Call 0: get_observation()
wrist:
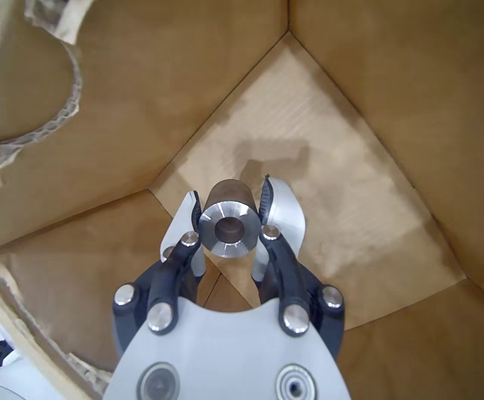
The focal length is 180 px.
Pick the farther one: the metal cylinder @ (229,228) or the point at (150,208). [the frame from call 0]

The point at (150,208).

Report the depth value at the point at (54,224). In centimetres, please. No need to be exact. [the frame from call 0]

~13 cm.

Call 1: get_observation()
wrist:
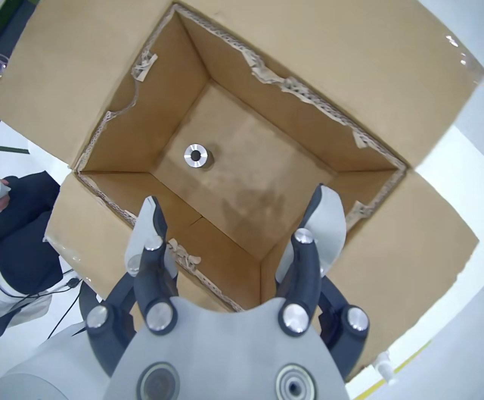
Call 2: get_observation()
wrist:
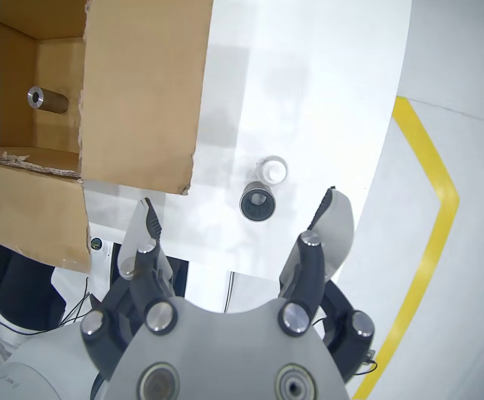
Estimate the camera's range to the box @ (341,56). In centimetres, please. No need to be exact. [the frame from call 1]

~15 cm.

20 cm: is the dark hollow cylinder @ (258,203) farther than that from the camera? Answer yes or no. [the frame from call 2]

Yes.

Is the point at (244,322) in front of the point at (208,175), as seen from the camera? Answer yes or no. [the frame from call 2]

Yes.

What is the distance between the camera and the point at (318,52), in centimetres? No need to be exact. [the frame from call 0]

~13 cm.

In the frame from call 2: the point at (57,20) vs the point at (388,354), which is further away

The point at (388,354).

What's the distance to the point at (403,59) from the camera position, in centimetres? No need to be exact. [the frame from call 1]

~15 cm.

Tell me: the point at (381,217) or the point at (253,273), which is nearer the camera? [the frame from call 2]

The point at (253,273).

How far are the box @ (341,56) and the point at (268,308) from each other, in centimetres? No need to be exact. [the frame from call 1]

~21 cm.

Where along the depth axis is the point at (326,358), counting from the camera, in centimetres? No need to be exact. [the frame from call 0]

~5 cm.

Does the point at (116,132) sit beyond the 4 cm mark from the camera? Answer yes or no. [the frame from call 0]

Yes.

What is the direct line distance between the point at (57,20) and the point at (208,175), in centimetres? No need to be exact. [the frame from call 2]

~35 cm.

